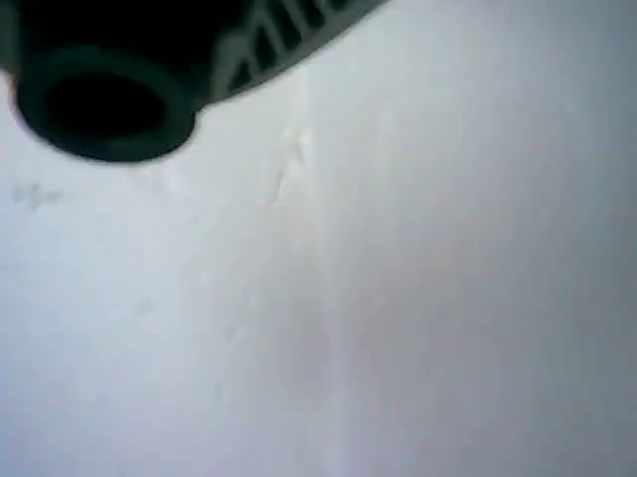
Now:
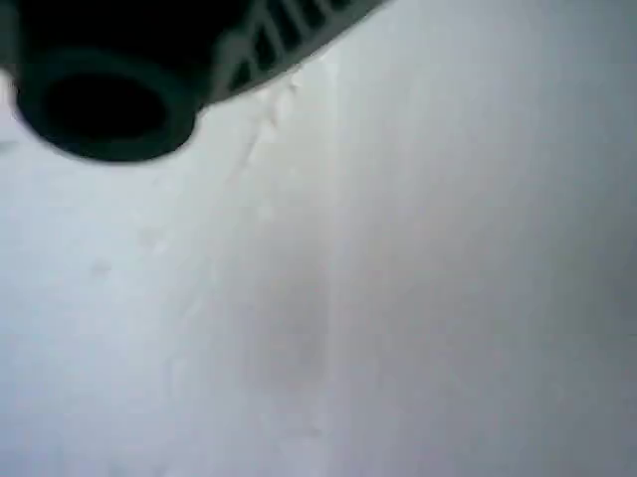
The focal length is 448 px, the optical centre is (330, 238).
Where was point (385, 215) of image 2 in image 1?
[361, 202]
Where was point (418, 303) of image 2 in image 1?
[397, 283]
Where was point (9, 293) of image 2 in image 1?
[13, 300]
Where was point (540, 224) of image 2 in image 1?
[507, 201]
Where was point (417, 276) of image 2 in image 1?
[394, 258]
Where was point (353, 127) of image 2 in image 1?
[325, 122]
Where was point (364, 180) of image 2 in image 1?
[339, 171]
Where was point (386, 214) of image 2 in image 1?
[361, 201]
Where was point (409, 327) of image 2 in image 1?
[390, 306]
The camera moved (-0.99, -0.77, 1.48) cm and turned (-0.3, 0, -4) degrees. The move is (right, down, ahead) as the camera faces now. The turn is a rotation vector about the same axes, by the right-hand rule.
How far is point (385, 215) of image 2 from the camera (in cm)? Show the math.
Same point in image 1: (361, 202)
Lens distortion: small
With the camera's turn undone = (361, 202) rotated by (0.3, 0, 4) degrees = (364, 202)
Disparity in x = 364 - 385 = -21 px
Pixels from centre = 364 - 330 = 34 px
Depth = (focal length * move right - pixels from centre * move ahead) / disparity = (448 * (-0.99) - 34 * 1.48) / (-21) = (-443.52 - 50.32) / (-21) = -493.84 / (-21) = 23.5 cm
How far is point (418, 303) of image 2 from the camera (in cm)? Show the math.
Same point in image 1: (397, 283)
Lens distortion: small
With the camera's turn undone = (397, 283) rotated by (0.3, 0, 4) degrees = (394, 285)
Disparity in x = 394 - 418 = -24 px
Pixels from centre = 394 - 330 = 64 px
Depth = (focal length * move right - pixels from centre * move ahead) / disparity = (448 * (-0.99) - 64 * 1.48) / (-24) = (-443.52 - 94.72) / (-24) = -538.24 / (-24) = 22.4 cm
